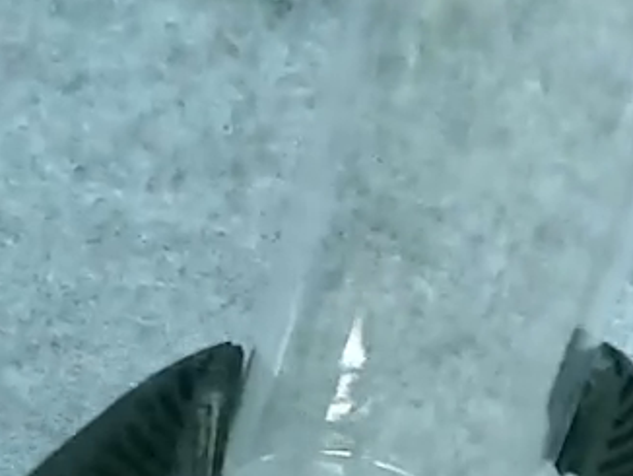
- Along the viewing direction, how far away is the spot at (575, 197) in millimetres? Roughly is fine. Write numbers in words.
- One hundred forty-eight millimetres.
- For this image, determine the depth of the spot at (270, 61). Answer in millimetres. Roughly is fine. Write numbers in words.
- One hundred forty-nine millimetres.
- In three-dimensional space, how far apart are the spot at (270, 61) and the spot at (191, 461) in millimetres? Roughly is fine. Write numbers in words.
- Seventy-one millimetres.
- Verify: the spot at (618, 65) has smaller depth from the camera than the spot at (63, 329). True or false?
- True.
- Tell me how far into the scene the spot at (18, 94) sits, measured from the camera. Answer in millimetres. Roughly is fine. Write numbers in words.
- One hundred fifty-five millimetres.
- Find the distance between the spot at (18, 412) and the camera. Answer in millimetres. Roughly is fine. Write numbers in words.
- One hundred eighty-nine millimetres.
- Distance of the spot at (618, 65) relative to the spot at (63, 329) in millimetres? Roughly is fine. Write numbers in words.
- One hundred sixteen millimetres.
